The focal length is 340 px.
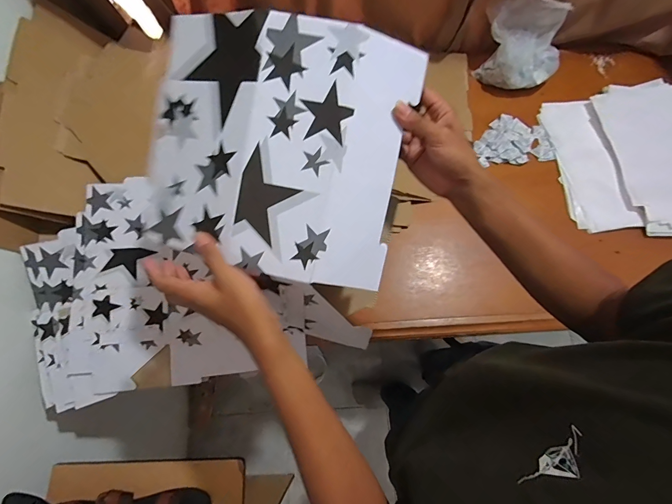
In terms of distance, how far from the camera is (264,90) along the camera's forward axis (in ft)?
1.219

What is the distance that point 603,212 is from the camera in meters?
0.808

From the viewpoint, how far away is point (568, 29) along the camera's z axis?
962 millimetres

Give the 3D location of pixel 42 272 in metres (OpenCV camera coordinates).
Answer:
(-0.613, 0.044, 0.713)

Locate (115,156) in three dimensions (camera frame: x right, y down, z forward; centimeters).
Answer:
(-51.7, -22.5, 80.1)

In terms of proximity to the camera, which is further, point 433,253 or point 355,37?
point 433,253

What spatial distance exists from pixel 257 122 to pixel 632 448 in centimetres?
40.9

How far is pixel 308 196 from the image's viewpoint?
37.4 cm

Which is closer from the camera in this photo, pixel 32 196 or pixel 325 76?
pixel 325 76

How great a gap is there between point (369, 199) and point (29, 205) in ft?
2.324

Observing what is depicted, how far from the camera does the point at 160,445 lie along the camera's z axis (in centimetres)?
95.7

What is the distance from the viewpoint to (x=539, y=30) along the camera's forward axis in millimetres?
910

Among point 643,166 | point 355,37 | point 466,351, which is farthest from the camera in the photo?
point 643,166

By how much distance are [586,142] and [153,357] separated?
3.746 feet

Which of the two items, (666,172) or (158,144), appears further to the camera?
(666,172)

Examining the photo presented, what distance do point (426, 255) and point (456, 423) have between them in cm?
48.0

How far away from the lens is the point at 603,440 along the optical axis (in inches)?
8.70

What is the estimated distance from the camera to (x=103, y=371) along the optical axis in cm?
68.2

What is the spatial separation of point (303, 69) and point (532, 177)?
0.722 m

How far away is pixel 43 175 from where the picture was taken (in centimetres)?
70.3

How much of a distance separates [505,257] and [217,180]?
367mm

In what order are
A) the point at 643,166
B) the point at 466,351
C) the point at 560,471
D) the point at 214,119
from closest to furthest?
the point at 560,471 < the point at 214,119 < the point at 466,351 < the point at 643,166

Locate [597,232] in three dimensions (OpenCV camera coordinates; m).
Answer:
(0.612, -0.045, 0.799)
